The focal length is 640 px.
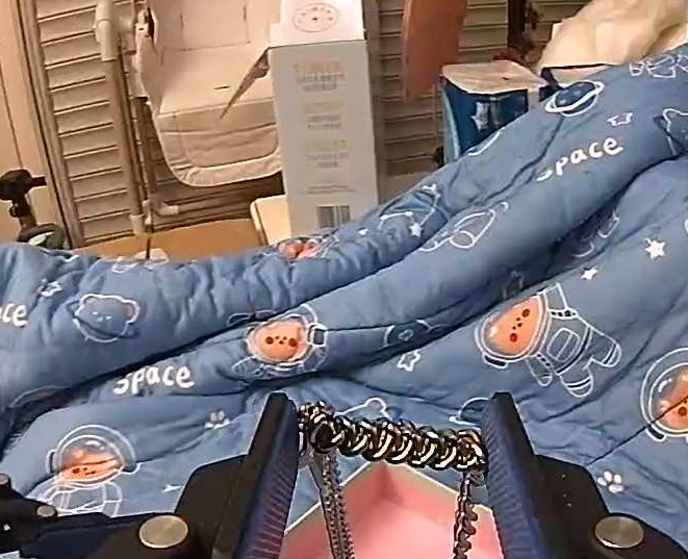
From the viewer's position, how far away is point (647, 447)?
429 millimetres

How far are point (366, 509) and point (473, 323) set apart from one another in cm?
18.2

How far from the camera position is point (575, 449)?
1.524 feet

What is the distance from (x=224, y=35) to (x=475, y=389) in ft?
4.009

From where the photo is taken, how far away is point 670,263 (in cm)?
40.6

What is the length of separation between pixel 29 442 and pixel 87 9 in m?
1.267

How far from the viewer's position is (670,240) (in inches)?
16.02

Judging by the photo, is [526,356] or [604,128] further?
[604,128]

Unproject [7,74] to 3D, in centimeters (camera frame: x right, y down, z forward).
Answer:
(-118.8, -69.5, 193.9)

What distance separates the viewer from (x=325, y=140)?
754mm

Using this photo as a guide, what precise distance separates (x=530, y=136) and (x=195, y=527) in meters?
0.556

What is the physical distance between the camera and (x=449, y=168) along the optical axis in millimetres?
621

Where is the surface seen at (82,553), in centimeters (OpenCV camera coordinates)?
(-10.0, 10.5, 21.4)

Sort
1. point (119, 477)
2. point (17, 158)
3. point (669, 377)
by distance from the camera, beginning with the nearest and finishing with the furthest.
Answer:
1. point (669, 377)
2. point (119, 477)
3. point (17, 158)

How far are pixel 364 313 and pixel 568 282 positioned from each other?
0.168m

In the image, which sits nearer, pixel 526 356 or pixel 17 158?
pixel 526 356

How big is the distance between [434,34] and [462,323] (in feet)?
1.916

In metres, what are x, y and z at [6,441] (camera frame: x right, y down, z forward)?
(-0.316, 0.154, 0.528)

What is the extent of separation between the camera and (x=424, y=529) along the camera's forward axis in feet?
1.405

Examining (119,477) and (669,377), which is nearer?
(669,377)

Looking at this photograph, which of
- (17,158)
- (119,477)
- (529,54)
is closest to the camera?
(119,477)

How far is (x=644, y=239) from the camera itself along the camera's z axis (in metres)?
0.424

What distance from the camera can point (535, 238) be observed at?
0.504 metres
